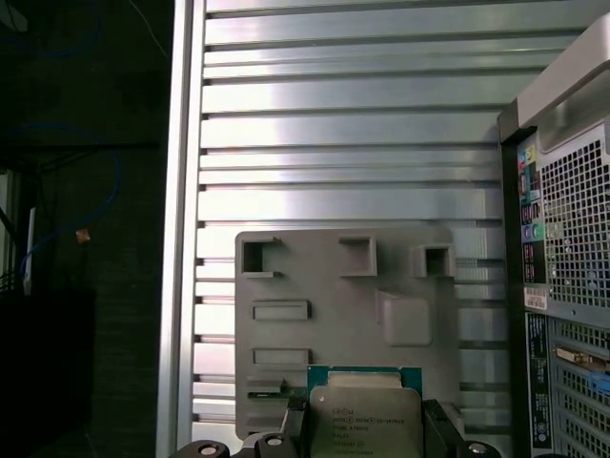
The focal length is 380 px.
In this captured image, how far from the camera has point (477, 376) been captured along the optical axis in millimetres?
366

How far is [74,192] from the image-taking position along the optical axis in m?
1.371

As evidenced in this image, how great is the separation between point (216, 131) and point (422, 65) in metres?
0.230

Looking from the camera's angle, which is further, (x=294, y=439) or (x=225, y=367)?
(x=225, y=367)

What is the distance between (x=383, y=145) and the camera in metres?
0.391

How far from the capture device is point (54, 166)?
1384 mm

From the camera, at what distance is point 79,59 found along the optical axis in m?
1.418

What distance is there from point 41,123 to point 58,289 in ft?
2.061

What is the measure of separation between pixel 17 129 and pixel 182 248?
1447 millimetres

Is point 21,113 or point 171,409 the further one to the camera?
point 21,113

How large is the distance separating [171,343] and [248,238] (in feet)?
0.437

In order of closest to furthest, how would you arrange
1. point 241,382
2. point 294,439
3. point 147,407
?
point 294,439 → point 241,382 → point 147,407

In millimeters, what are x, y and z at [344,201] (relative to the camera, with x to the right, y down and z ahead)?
(41, -34, 391)

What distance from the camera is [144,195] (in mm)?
1357

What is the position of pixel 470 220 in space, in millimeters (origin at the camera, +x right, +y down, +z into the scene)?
(166, -14, 377)

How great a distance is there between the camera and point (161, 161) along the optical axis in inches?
53.62

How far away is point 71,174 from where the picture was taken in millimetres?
1377

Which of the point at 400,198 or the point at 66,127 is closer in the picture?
the point at 400,198

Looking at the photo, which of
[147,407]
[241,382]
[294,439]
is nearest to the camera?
[294,439]

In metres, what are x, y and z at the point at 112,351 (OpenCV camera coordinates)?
(-0.679, 0.413, 1.325)

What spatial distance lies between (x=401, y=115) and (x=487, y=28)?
13.0cm

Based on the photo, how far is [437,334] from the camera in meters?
0.371

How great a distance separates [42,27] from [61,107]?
0.337m
